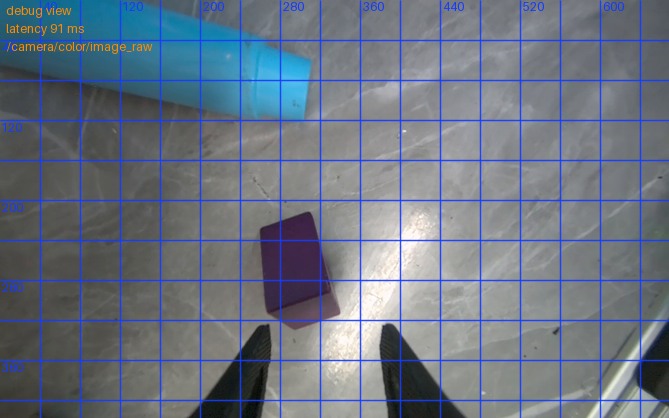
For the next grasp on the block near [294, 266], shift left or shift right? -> left
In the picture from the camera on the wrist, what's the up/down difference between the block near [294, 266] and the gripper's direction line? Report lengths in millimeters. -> up by 15
